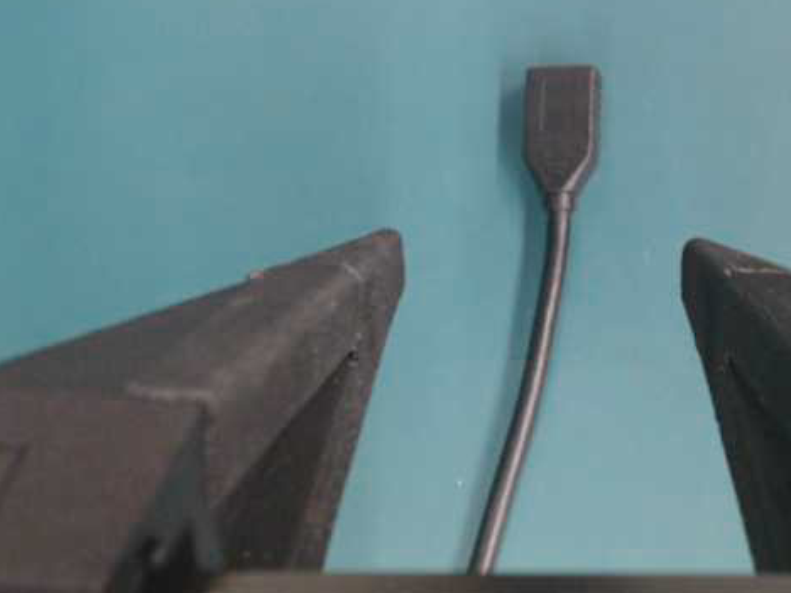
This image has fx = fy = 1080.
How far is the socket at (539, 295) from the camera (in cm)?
27.7
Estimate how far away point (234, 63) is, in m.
0.30
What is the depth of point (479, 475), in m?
0.28
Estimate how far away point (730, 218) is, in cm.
28.4
